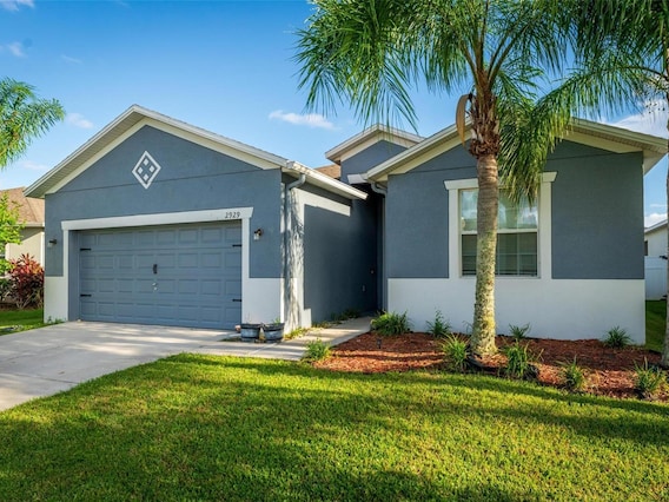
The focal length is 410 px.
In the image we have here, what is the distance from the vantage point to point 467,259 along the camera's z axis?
29.0 ft

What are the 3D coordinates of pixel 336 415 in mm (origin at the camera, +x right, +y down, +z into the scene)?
(18, 1716, 4294)

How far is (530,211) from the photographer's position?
842cm

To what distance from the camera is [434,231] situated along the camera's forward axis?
897 centimetres

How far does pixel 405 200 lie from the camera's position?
9261 millimetres

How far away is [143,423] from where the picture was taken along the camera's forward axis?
164 inches

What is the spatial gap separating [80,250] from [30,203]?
10637mm

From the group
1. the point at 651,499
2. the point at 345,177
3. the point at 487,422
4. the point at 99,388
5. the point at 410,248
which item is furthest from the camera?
the point at 345,177

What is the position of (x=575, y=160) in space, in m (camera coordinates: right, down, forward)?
(4.69, -1.75, 8.05)

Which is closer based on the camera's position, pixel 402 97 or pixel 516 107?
pixel 402 97

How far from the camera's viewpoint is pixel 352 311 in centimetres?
1151

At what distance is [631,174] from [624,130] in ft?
2.81

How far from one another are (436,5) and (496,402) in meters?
5.01

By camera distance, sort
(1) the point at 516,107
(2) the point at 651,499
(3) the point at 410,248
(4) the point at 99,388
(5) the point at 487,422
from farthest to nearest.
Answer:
(3) the point at 410,248 → (1) the point at 516,107 → (4) the point at 99,388 → (5) the point at 487,422 → (2) the point at 651,499

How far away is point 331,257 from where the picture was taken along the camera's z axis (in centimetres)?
1087

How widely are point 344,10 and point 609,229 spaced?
627 centimetres

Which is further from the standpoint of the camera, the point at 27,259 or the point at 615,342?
the point at 27,259

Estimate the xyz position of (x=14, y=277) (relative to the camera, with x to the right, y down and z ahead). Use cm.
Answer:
(-1203, 100, 1532)

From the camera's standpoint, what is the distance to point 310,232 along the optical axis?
32.7 ft

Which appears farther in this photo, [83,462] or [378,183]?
[378,183]

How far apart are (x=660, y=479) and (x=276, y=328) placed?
6264 mm

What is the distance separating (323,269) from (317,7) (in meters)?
6.17

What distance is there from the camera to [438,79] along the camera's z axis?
6253mm
